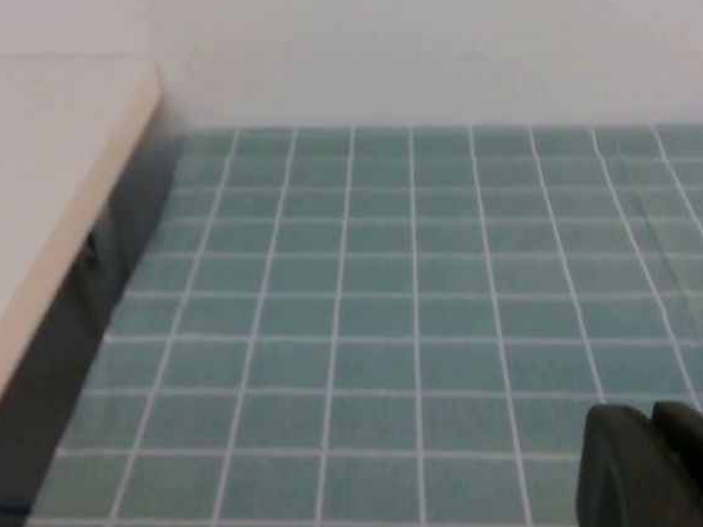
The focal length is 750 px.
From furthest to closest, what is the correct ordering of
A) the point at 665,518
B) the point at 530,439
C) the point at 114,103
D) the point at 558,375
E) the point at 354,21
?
the point at 354,21, the point at 114,103, the point at 558,375, the point at 530,439, the point at 665,518

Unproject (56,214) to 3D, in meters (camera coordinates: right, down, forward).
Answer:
(-0.167, -0.028, 0.431)

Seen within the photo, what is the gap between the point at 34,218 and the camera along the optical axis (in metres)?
0.427

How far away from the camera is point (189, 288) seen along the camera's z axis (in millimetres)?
469

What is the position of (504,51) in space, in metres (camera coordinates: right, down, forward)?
(0.117, -0.162, 0.582)

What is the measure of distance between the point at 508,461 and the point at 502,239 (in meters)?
0.179

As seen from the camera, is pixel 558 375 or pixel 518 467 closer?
pixel 518 467

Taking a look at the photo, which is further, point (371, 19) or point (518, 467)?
point (371, 19)

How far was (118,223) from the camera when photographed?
2.144 ft

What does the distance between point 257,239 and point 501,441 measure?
218mm

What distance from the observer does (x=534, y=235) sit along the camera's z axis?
506mm

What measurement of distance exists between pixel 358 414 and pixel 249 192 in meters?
0.223

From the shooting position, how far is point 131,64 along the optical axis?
0.583m

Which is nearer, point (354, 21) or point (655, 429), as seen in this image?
point (655, 429)

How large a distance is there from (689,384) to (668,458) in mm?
338

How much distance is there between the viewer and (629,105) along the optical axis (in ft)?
1.997

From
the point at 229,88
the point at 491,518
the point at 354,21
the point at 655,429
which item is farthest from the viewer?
the point at 229,88

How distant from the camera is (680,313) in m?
0.443

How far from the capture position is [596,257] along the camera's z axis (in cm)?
48.5

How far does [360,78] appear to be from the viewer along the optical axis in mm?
598

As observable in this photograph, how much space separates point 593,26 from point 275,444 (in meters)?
0.394

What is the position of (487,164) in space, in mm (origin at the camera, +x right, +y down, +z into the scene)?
(103, -75, 575)

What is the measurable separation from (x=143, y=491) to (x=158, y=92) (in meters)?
0.346
